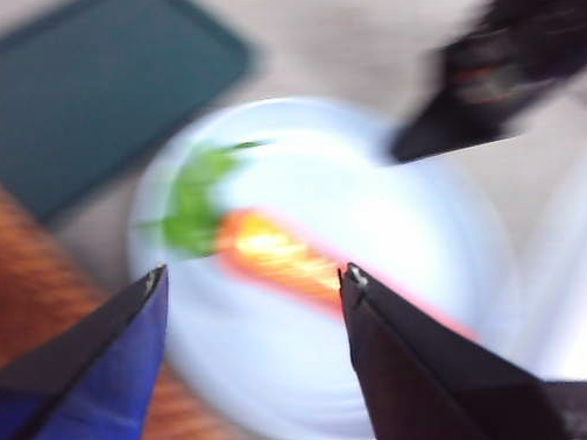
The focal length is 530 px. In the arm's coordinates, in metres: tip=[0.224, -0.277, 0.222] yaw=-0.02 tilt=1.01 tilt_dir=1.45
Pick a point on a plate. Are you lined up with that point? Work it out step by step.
Plate: pixel (264, 354)
Spot straight below the gripper: (207, 434)
Error right in the image ≈ 0.037 m
Error up in the image ≈ 0.057 m
Image right, in the arm's axes = (cos(yaw), sin(yaw)) = (cos(-0.02), sin(-0.02)) = (1.000, -0.020)
Image up, in the arm's axes = (-sin(yaw), cos(yaw)) = (0.020, 1.000)
Move = error right · image right + error up · image up = 0.037 · (1.000, -0.020) + 0.057 · (0.020, 1.000) = (0.038, 0.056) m
New position = tip + move = (0.224, -0.277) + (0.038, 0.056) = (0.262, -0.221) m
Distance to move = √(0.038² + 0.056²) = 0.068 m
Lined up (within 0.02 m)? 0.068 ≥ 0.02, so no
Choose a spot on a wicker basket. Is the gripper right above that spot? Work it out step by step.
Wicker basket: pixel (19, 291)
Spot straight below the gripper: (207, 434)
Error right in the image ≈ -0.105 m
Error up in the image ≈ 0.073 m
Image right, in the arm's axes = (cos(yaw), sin(yaw)) = (cos(-0.02), sin(-0.02)) = (1.000, -0.020)
Image up, in the arm's axes = (-sin(yaw), cos(yaw)) = (0.020, 1.000)
Move = error right · image right + error up · image up = -0.105 · (1.000, -0.020) + 0.073 · (0.020, 1.000) = (-0.104, 0.075) m
New position = tip + move = (0.224, -0.277) + (-0.104, 0.075) = (0.120, -0.202) m
Distance to move = √((-0.104)² + 0.075²) = 0.128 m
Lined up (within 0.02 m)? 0.128 ≥ 0.02, so no
